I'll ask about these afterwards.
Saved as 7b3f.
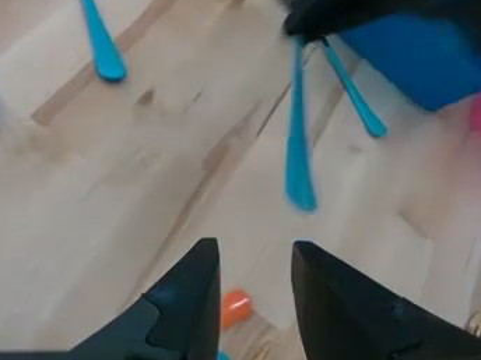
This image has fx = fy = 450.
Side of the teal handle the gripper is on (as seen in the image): right
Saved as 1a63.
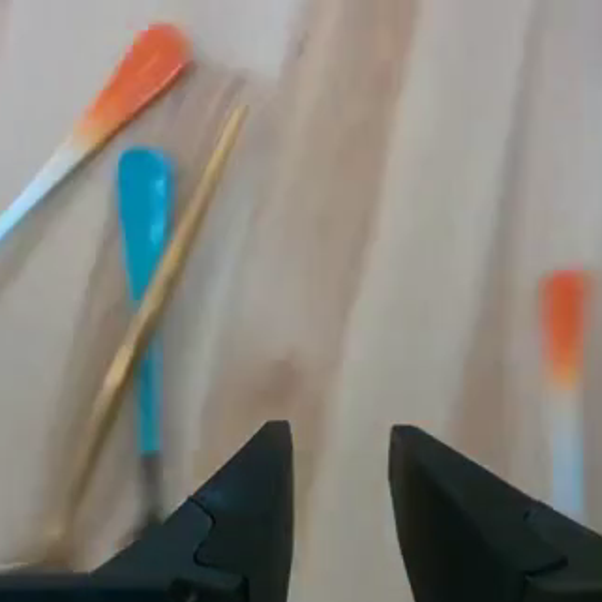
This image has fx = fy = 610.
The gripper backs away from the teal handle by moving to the right.
